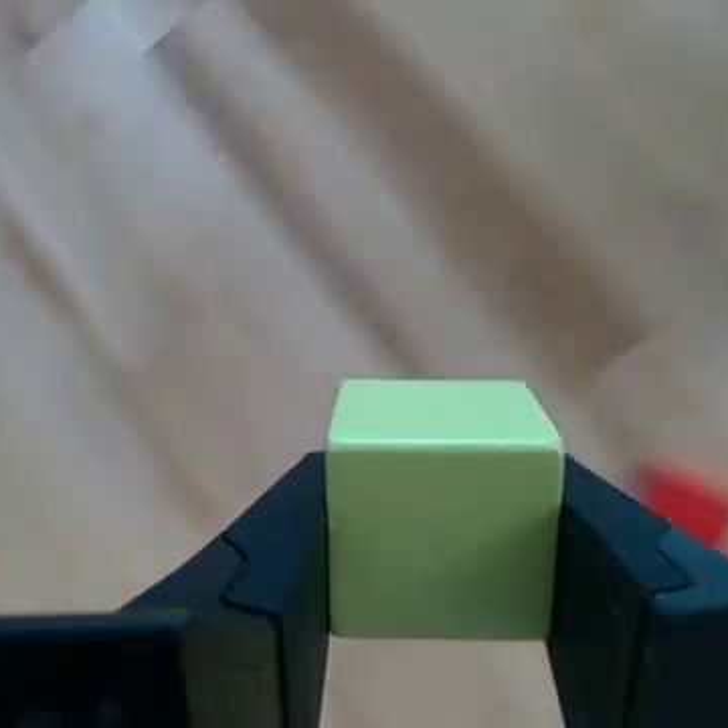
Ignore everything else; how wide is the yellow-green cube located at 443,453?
~3.0 cm
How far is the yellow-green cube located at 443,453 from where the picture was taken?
~8.5 cm
